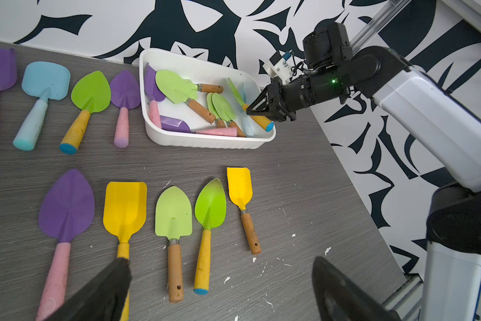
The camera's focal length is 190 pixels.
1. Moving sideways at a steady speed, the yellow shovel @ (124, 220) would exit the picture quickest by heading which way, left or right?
Left.
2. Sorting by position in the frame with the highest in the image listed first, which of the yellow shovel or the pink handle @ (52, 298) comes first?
The yellow shovel.
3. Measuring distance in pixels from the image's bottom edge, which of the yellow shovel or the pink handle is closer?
The pink handle.
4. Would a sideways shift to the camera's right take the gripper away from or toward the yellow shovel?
Away from.
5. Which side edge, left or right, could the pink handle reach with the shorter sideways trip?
Left.
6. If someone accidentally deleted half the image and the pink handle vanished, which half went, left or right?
Left.
